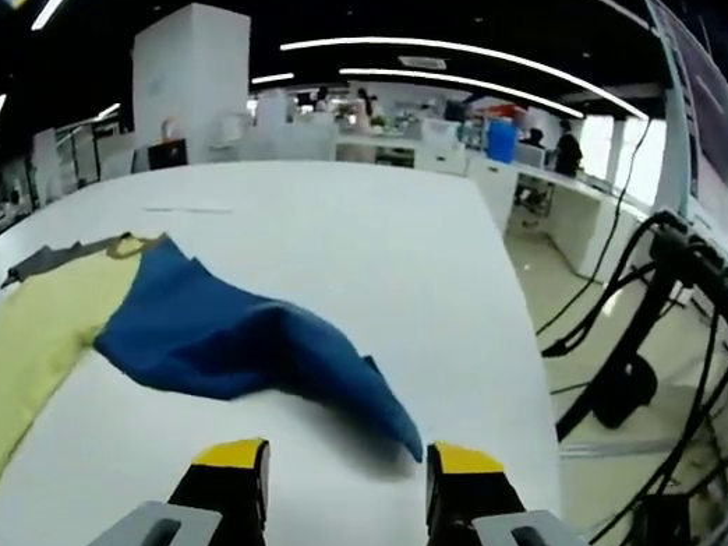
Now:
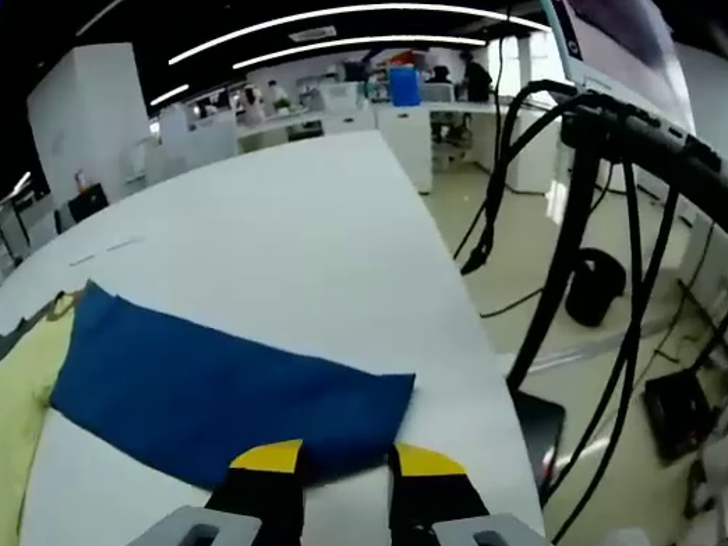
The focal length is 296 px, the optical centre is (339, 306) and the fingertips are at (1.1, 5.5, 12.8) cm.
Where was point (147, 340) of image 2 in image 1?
[219, 318]
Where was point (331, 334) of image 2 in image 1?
[397, 367]
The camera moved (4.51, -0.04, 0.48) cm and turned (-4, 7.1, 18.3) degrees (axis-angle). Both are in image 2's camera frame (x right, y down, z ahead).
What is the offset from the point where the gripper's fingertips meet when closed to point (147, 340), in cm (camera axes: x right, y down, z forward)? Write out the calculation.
Match in image 1: (219, 318)
Lens distortion: too large to triangulate
Estimated depth ≈ 21.1 cm
Right of the camera ≈ -16.3 cm
Down from the camera ≈ 2.9 cm
From the fingertips = (right, down, depth) − fingertips = (-16.3, 2.9, 21.1) − (1.1, 5.5, 12.8) = (-17.4, -2.6, 8.3) cm
Between the fingers? no
